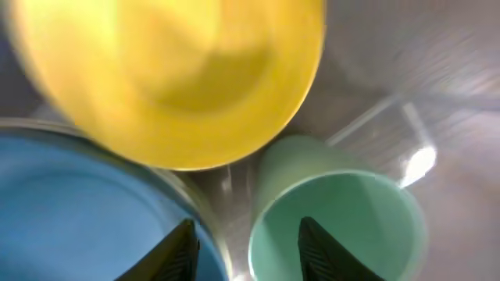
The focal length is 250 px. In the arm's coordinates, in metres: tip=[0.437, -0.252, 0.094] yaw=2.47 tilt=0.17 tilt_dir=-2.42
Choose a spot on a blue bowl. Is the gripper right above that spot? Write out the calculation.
Blue bowl: pixel (91, 210)
Where the gripper would land: (246, 148)
Error right in the image ≈ -0.107 m
Error up in the image ≈ -0.036 m
Image right, in the arm's axes = (cos(yaw), sin(yaw)) = (cos(2.47), sin(2.47)) = (-0.783, 0.622)
Image up, in the arm's axes = (-sin(yaw), cos(yaw)) = (-0.622, -0.783)
Move = error right * image right + error up * image up = -0.107 * (-0.783, 0.622) + (-0.036) * (-0.622, -0.783) = (0.106, -0.038) m
Target = tip + move = (0.437, -0.252) + (0.106, -0.038) = (0.543, -0.290) m
Distance to move = sqrt(0.106^2 + (-0.038)^2) = 0.113 m
Lined up (within 0.02 m)? 0.113 >= 0.02, so no
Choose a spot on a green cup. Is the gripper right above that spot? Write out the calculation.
Green cup: pixel (348, 186)
Where the gripper would land: (246, 148)
Error right in the image ≈ 0.072 m
Error up in the image ≈ -0.022 m
Image right, in the arm's axes = (cos(yaw), sin(yaw)) = (cos(2.47), sin(2.47)) = (-0.783, 0.622)
Image up, in the arm's axes = (-sin(yaw), cos(yaw)) = (-0.622, -0.783)
Move = error right * image right + error up * image up = 0.072 * (-0.783, 0.622) + (-0.022) * (-0.622, -0.783) = (-0.043, 0.062) m
Target = tip + move = (0.437, -0.252) + (-0.043, 0.062) = (0.394, -0.190) m
Distance to move = sqrt((-0.043)^2 + 0.062^2) = 0.075 m
Lined up (within 0.02 m)? 0.075 >= 0.02, so no
